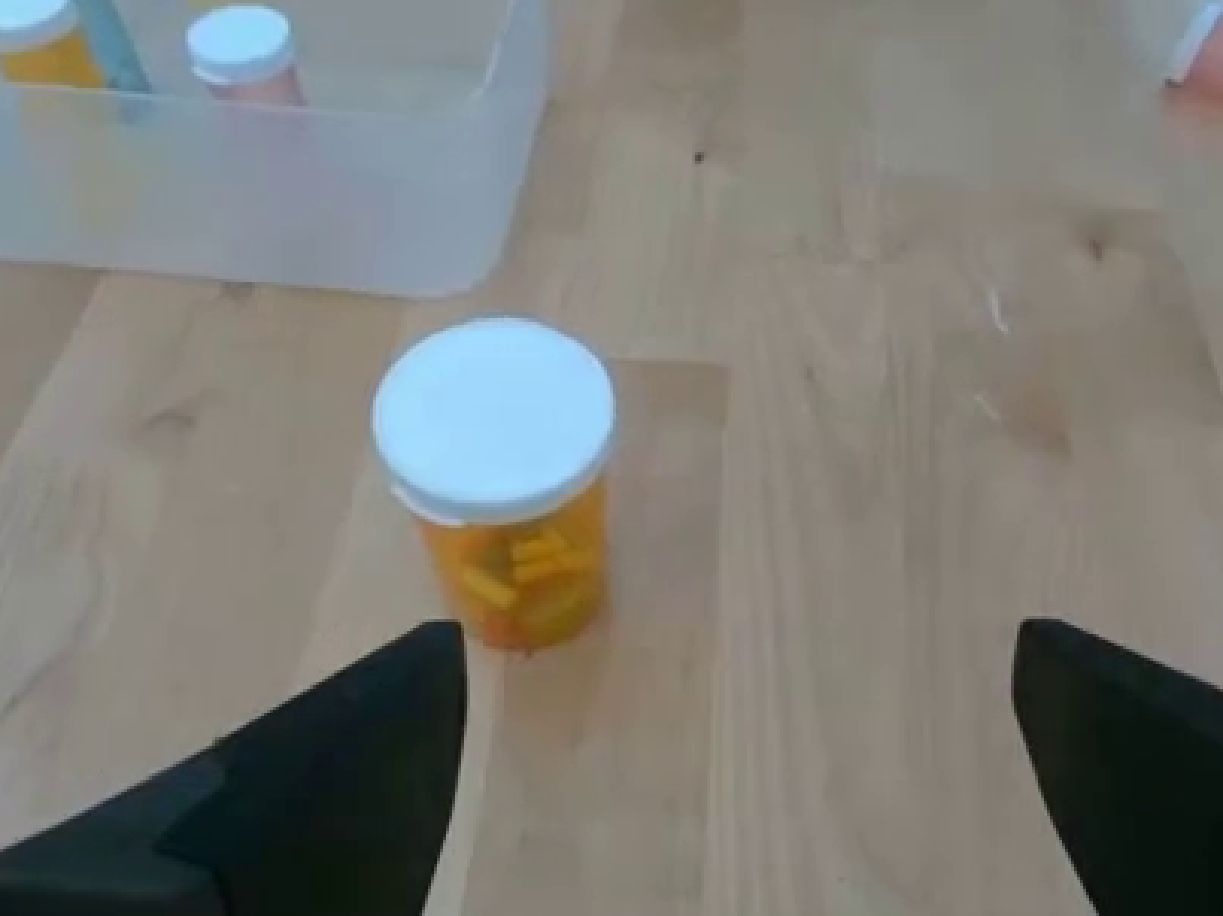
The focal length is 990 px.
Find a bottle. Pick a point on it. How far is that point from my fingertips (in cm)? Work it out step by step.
Where the fingertips would meet: pixel (748, 670), depth: about 11.0 cm
Bottle: pixel (241, 34), depth: about 25.3 cm
Forward = object depth - fingertip depth = 25.3 - 11.0 = 14.3 cm
Right of the fingertips: about -11.8 cm
Down from the fingertips: about -14.0 cm
Total distance = sqrt(forward^2 + right^2 + down^2) = sqrt(14.3^2 + (-11.8)^2 + (-14.0)^2) = 23.2 cm
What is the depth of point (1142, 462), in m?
0.259
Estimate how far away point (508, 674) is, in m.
0.223
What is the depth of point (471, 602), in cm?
21.1
